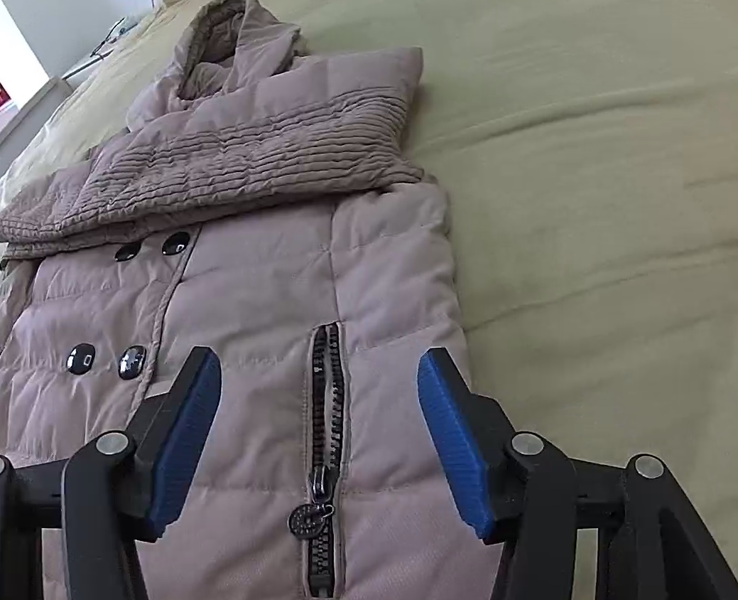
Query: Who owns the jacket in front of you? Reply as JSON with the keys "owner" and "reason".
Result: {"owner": null, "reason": "The photo doesn't show who the jacket belongs to, so I can't tell."}
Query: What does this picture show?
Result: A pinkish quilted jacket lies on a yellowish-green sheet, with my two gripper fingers reaching in over it.
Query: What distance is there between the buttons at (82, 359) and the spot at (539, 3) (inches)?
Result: ~27 inches
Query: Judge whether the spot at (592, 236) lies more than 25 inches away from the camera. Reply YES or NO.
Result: NO
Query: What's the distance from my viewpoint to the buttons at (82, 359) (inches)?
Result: ~11 inches
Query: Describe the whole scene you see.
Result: A dusty-pink padded jacket with dark shiny buttons and a dark zipper is laid out on a slightly wrinkled, yellowish-green cloth surface, its sleeves folded across the top. My black gripper fingers with blue pads are in the foreground, on either side of the zipper. In the top left corner, a pale wall and a bright area are partly visible.
